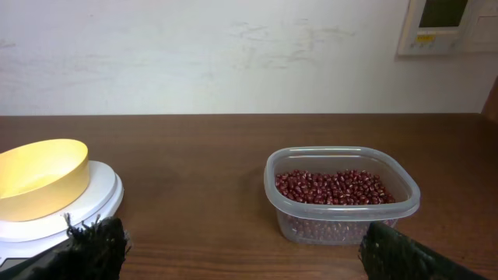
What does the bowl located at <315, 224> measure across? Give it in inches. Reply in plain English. About 6.0 in across.
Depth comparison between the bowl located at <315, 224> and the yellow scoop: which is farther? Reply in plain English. the yellow scoop
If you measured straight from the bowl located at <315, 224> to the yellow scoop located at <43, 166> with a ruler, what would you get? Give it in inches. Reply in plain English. Just about 14.3 in.
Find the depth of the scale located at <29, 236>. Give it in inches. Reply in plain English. Estimated at 10.6 in.
